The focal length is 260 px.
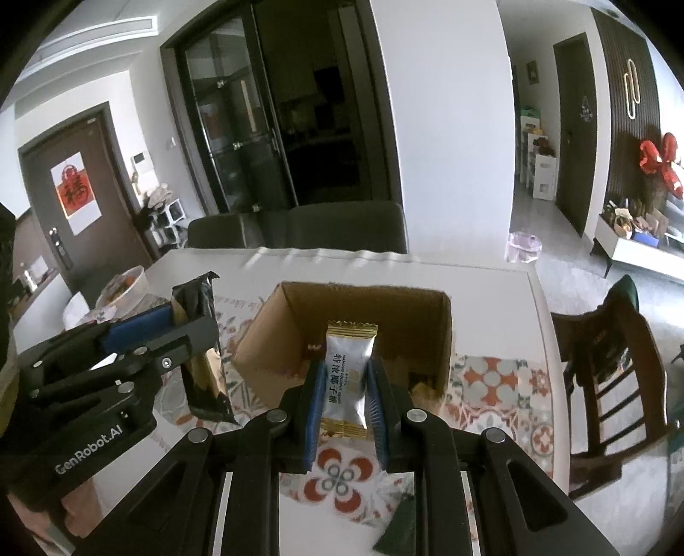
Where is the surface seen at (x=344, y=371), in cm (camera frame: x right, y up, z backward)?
(-0.1, -3.6, -12.1)

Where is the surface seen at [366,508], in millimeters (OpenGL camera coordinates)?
(25, -260, -242)

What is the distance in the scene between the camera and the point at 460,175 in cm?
111.2

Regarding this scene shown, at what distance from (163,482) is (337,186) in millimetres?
1725

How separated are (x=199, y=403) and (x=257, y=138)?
1773 mm

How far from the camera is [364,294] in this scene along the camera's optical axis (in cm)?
33.6

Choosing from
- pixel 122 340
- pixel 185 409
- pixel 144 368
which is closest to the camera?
pixel 144 368

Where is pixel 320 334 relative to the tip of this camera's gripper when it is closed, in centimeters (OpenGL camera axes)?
(-4.1, -2.7, -28.6)

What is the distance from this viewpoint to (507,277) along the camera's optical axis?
1.684ft

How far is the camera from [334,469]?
0.292m

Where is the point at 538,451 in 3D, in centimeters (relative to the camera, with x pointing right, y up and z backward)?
(26.0, -21.2, -23.6)

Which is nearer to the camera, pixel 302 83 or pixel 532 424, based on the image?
pixel 532 424

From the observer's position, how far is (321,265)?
680mm

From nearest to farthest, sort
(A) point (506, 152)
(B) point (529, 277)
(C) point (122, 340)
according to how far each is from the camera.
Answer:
(C) point (122, 340) < (B) point (529, 277) < (A) point (506, 152)

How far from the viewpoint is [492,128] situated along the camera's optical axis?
899 millimetres

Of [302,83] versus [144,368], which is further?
[302,83]

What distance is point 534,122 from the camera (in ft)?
7.658

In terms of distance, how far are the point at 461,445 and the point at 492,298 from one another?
1.585 feet

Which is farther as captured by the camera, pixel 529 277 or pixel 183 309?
pixel 529 277

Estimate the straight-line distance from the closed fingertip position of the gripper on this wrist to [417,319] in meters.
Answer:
0.224

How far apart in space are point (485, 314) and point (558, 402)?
21.8cm

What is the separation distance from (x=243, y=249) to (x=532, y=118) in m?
3.965

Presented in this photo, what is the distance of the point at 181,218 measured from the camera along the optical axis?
190.3cm

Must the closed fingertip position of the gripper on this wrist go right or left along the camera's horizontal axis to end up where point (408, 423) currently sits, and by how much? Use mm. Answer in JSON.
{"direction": "right", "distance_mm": 19}

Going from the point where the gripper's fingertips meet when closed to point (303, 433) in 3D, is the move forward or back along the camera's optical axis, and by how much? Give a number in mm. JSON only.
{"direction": "back", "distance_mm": 55}

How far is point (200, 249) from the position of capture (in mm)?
956

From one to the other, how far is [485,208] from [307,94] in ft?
3.973
